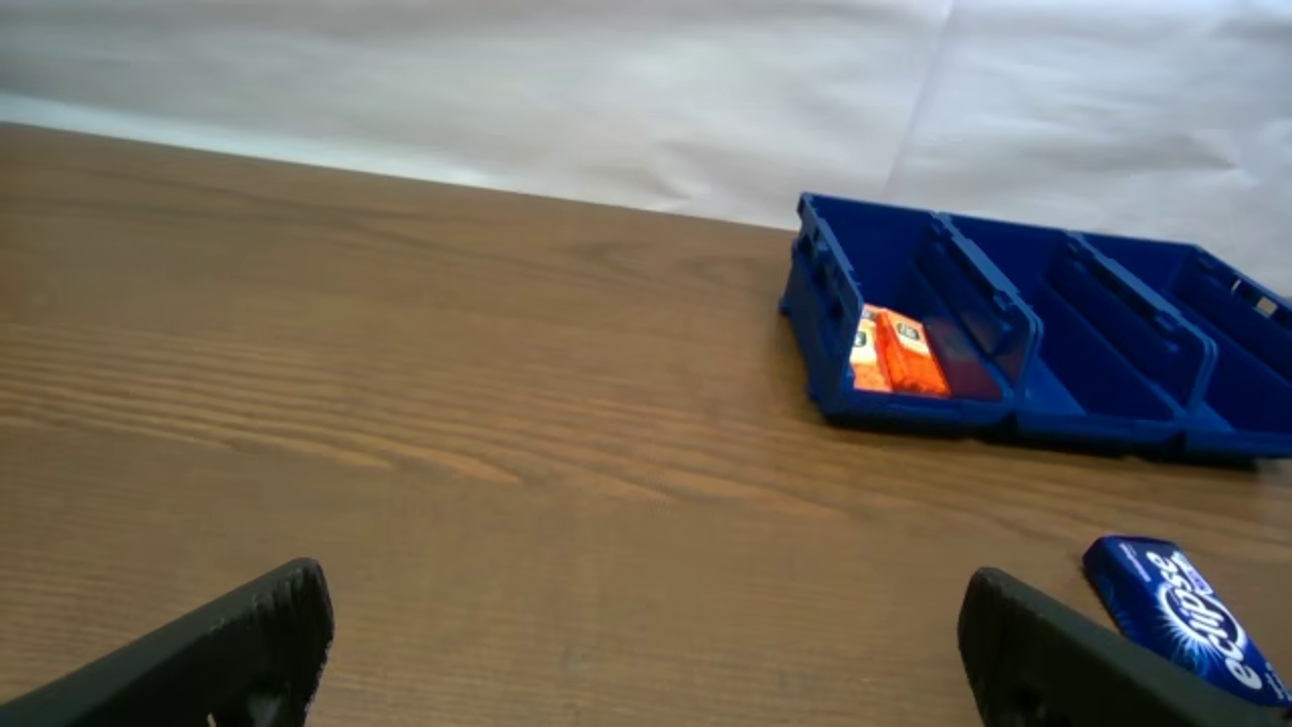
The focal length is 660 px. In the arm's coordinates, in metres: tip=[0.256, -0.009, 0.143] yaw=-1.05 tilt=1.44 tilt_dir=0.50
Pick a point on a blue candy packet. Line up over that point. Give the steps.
Blue candy packet: at (1173, 616)
Going straight down, the gripper lands: below the picture
Gap right in the picture ≈ 0.234 m
Gap up in the picture ≈ 0.115 m
Picture right, in the arm's axes = (cos(yaw), sin(yaw)) = (cos(-1.05), sin(-1.05)) = (0.498, -0.867)
Picture up, in the arm's axes = (-sin(yaw), cos(yaw)) = (0.867, 0.498)
Move = gap right * picture right + gap up * picture up = 0.234 * (0.498, -0.867) + 0.115 * (0.867, 0.498) = (0.216, -0.146) m
Target = tip + move = (0.256, -0.009) + (0.216, -0.146) = (0.472, -0.155) m
Length of the move = sqrt(0.216^2 + (-0.146)^2) = 0.261 m
Lined up before the move (within 0.02 m)? 0.261 >= 0.02, so no
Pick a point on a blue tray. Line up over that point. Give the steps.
Blue tray: at (1111, 344)
Going straight down, the gripper lands: below the picture
Gap right in the picture ≈ 0.298 m
Gap up in the picture ≈ 0.301 m
Picture right, in the arm's axes = (cos(yaw), sin(yaw)) = (cos(-1.05), sin(-1.05)) = (0.498, -0.867)
Picture up, in the arm's axes = (-sin(yaw), cos(yaw)) = (0.867, 0.498)
Move = gap right * picture right + gap up * picture up = 0.298 * (0.498, -0.867) + 0.301 * (0.867, 0.498) = (0.409, -0.108) m
Target = tip + move = (0.256, -0.009) + (0.409, -0.108) = (0.665, -0.117) m
Length of the move = sqrt(0.409^2 + (-0.108)^2) = 0.423 m
Lined up before the move (within 0.02 m)? 0.423 >= 0.02, so no
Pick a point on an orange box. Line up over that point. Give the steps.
Orange box: at (913, 370)
Going straight down, the gripper lands: below the picture
Gap right in the picture ≈ 0.170 m
Gap up in the picture ≈ 0.271 m
Picture right, in the arm's axes = (cos(yaw), sin(yaw)) = (cos(-1.05), sin(-1.05)) = (0.498, -0.867)
Picture up, in the arm's axes = (-sin(yaw), cos(yaw)) = (0.867, 0.498)
Move = gap right * picture right + gap up * picture up = 0.170 * (0.498, -0.867) + 0.271 * (0.867, 0.498) = (0.320, -0.012) m
Target = tip + move = (0.256, -0.009) + (0.320, -0.012) = (0.576, -0.021) m
Length of the move = sqrt(0.320^2 + (-0.012)^2) = 0.320 m
Lined up before the move (within 0.02 m)? 0.320 >= 0.02, so no
